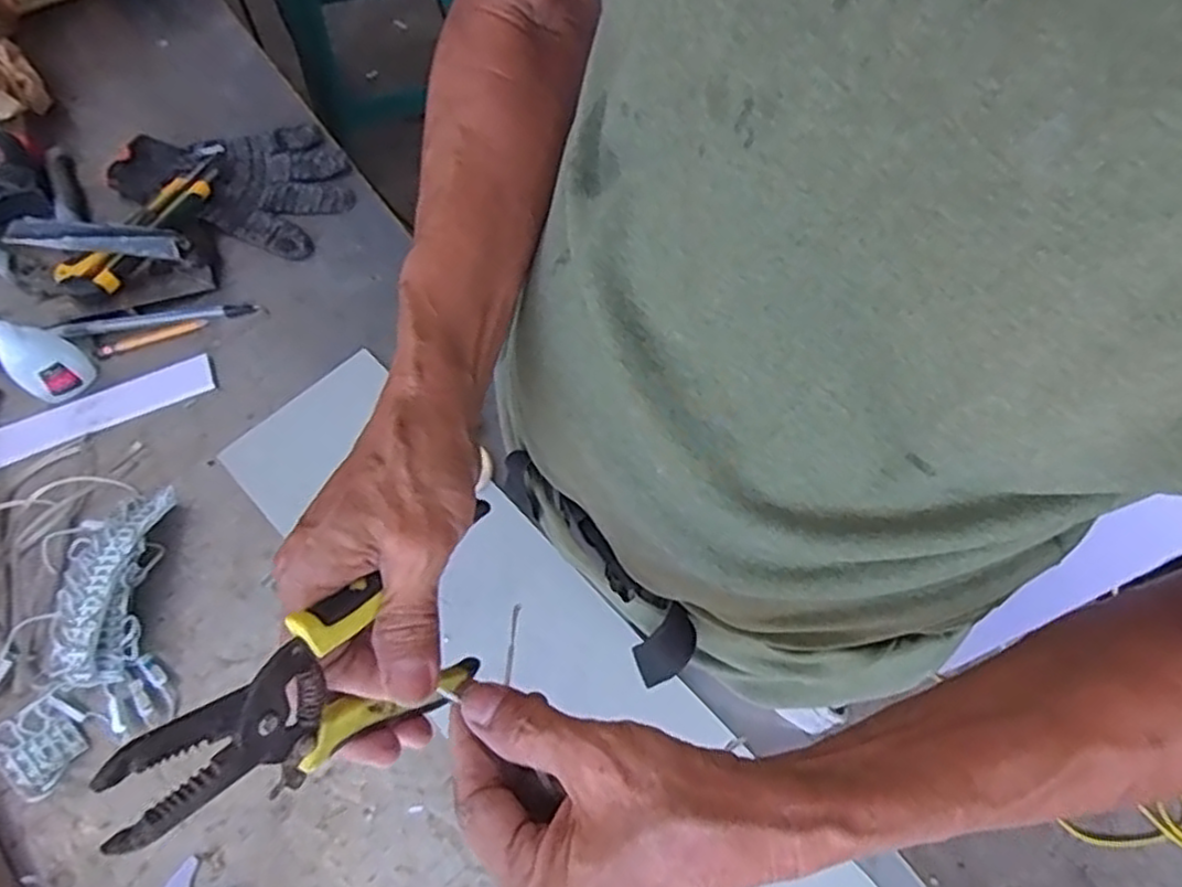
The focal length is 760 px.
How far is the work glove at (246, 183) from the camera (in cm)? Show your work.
Opposite edges: (140, 134), (346, 211)
Real span parallel to the image plane: about 19.4 cm
Span in the image = sqrt((346 - 140)^2 + (211 - 134)^2) = 220 px
Distance = focal length * real span / span in the image = 760 * 19.4 / 220 = 67.0 cm
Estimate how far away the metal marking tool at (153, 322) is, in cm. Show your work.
Opposite edges: (52, 332), (258, 307)
Real span parallel to the image plane: about 16.8 cm
Span in the image = sqrt((258 - 52)^2 + (332 - 307)^2) = 208 px
Distance = focal length * real span / span in the image = 760 * 16.8 / 208 = 61.4 cm
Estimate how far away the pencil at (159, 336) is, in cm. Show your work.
Opposite edges: (97, 352), (208, 320)
Real span parallel to the image plane: about 9.3 cm
Span in the image = sqrt((208 - 97)^2 + (352 - 320)^2) = 116 px
Distance = focal length * real span / span in the image = 760 * 9.3 / 116 = 60.9 cm
